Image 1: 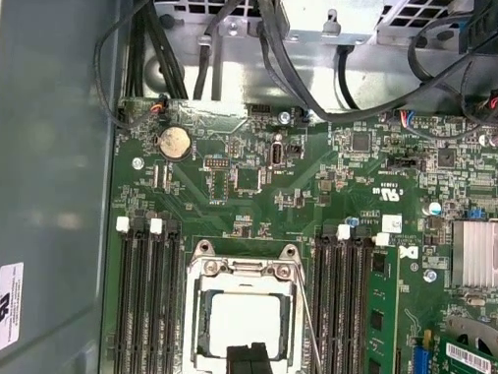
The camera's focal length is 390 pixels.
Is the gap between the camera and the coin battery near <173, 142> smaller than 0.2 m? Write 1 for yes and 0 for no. 0
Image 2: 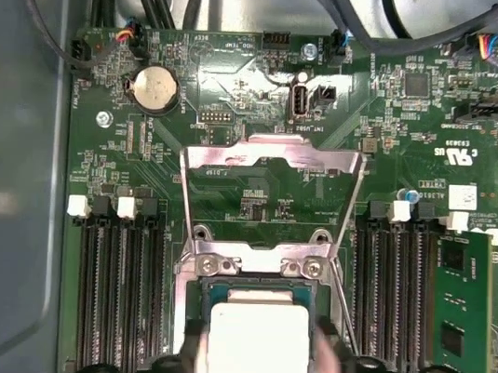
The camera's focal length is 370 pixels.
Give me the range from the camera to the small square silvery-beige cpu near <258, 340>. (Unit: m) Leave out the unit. 0.160
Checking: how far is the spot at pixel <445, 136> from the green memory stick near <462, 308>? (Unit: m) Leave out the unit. 0.077
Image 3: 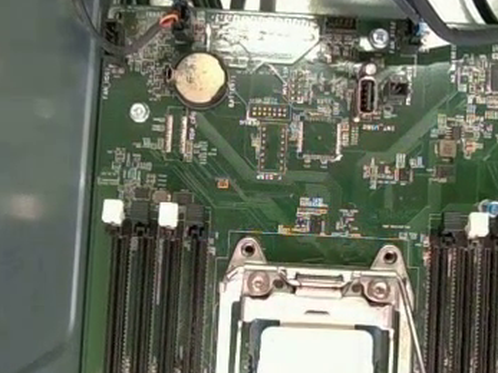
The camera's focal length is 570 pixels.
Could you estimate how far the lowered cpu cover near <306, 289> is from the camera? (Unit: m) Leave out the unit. 0.217
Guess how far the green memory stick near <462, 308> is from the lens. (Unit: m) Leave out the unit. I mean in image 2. 0.150
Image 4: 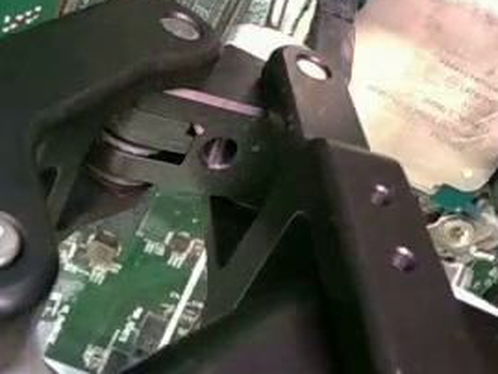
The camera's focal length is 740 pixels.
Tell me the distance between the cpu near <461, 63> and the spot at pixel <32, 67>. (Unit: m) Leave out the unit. 0.083
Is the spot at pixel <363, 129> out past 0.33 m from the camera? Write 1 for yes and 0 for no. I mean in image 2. 0
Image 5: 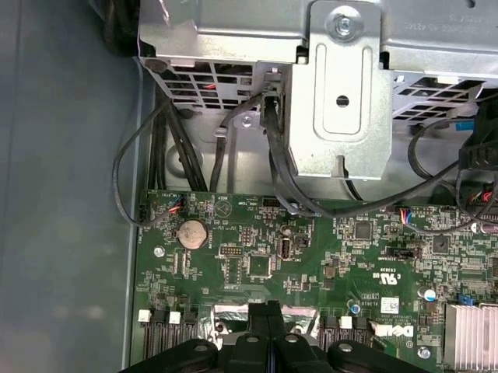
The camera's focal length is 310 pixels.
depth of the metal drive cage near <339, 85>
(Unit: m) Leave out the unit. 0.143
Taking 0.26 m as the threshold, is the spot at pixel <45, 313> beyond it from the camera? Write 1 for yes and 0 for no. 0
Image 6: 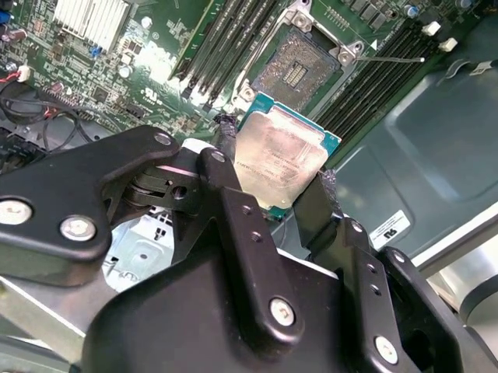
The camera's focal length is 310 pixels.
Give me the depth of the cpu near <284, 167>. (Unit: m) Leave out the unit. 0.145
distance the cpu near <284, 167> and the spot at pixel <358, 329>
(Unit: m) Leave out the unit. 0.086
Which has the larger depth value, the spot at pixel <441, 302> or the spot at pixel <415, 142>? spot at pixel <415, 142>
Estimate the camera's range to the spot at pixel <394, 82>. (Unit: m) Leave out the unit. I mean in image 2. 0.175
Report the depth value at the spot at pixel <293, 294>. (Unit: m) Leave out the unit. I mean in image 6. 0.067
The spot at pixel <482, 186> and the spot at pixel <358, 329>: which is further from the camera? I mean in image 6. spot at pixel <482, 186>
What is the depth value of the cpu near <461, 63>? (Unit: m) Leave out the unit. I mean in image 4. 0.137
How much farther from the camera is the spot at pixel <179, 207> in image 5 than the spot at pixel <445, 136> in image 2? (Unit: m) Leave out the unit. 0.030
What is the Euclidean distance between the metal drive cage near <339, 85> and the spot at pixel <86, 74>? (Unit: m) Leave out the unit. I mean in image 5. 0.120
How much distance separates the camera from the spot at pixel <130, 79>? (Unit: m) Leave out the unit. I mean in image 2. 0.164
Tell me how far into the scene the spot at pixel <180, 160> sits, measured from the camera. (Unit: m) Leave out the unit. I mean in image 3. 0.228
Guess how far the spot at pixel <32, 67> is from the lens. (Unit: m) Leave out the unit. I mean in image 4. 0.087
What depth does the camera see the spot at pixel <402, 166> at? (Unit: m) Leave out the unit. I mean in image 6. 0.233
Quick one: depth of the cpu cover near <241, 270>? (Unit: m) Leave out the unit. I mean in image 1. 0.243
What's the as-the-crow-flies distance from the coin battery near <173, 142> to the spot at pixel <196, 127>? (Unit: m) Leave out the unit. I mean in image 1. 0.019
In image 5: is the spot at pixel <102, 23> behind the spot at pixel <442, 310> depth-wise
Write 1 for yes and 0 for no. 0
